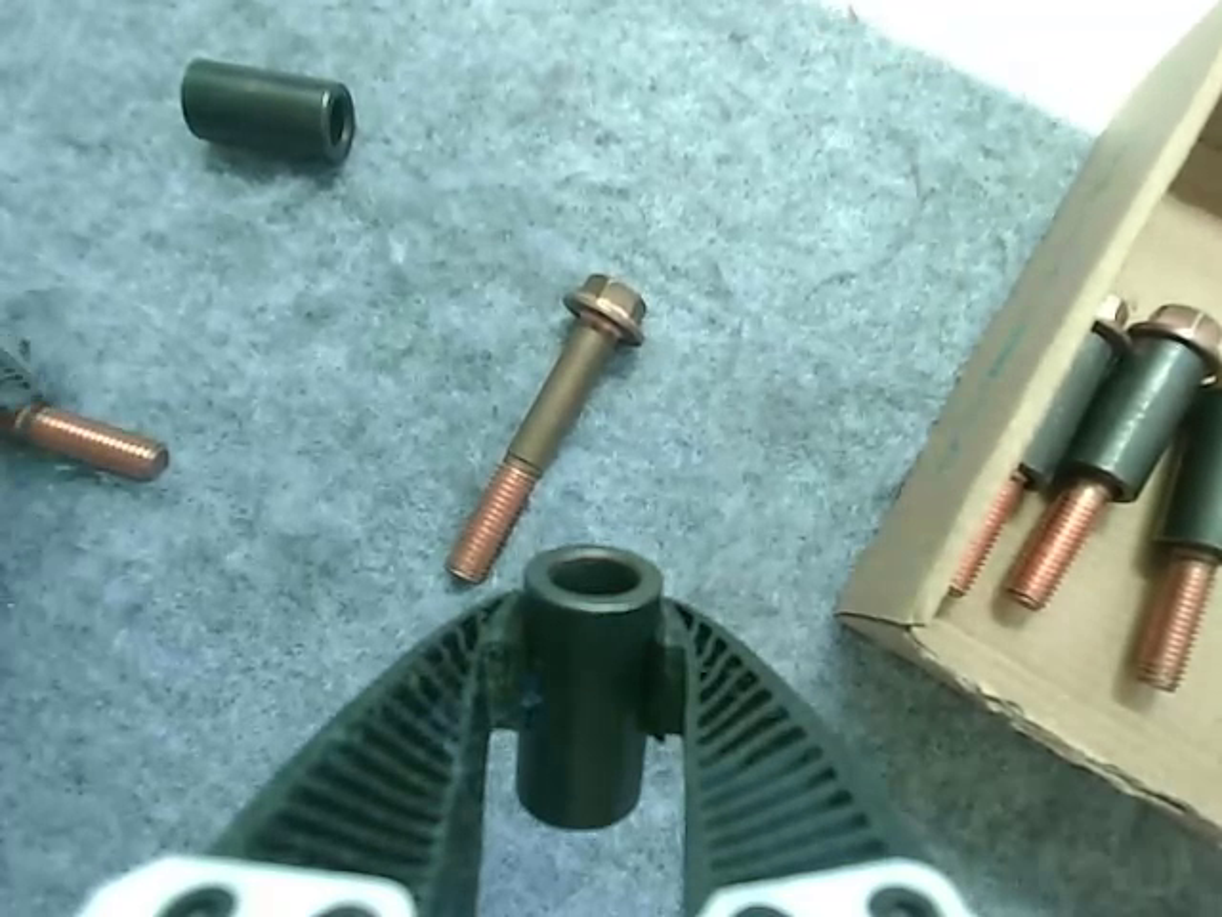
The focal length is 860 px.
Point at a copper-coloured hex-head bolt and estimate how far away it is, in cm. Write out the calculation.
Pixel: (608, 310)
Edge pixels: (452, 547), (626, 285)
Size in the image = √((626 − 452)² + (547 − 285)²) = 315 px
Real size ≈ 7.2 cm
Distance from the camera = focal length × real size ÷ size in the image = 860 × 7.2 ÷ 315 = 19.7 cm
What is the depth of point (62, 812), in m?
0.19
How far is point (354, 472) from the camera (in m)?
0.20
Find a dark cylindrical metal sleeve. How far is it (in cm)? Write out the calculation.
Pixel: (291, 115)
Edge pixels: (260, 151), (274, 70)
Size in the image = √((274 − 260)² + (151 − 70)²) = 82 px
Real size ≈ 1.8 cm
Distance from the camera = focal length × real size ÷ size in the image = 860 × 1.8 ÷ 82 = 18.9 cm
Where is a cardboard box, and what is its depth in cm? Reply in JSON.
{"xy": [1135, 234], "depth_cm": 15.7}
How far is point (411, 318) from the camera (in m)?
0.20
